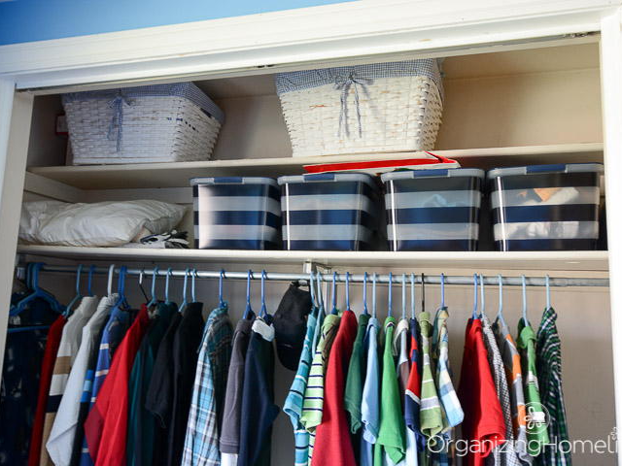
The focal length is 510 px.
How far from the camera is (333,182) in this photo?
1.56 meters

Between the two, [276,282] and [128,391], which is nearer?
[128,391]

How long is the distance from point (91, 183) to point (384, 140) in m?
1.23

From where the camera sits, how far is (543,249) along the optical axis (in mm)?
1394

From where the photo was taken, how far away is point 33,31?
1.35m

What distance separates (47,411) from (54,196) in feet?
2.77

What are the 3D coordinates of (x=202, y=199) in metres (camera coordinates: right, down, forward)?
(-0.35, -0.11, 1.66)

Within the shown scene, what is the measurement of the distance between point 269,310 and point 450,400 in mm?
905

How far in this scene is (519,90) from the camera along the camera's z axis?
6.17 feet

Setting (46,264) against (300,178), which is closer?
(300,178)

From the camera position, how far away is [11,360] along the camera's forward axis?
169 centimetres

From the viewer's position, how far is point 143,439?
59.2 inches

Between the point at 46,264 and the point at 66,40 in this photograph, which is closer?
the point at 66,40

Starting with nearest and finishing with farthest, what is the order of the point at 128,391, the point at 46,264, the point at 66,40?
the point at 66,40 → the point at 128,391 → the point at 46,264

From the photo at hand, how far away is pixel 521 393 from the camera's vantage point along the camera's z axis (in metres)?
1.29

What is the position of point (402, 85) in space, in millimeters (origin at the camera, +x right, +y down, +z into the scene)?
(275, -441, 1536)

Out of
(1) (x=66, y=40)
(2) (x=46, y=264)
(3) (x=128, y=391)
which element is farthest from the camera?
(2) (x=46, y=264)

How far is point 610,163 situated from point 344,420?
2.86ft

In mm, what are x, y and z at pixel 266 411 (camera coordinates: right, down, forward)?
(-124, 498, 1425)

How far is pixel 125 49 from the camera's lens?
1.26 meters

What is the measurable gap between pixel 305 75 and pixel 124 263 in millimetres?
1152

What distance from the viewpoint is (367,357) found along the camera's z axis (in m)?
1.43

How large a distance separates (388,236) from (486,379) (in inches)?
18.7
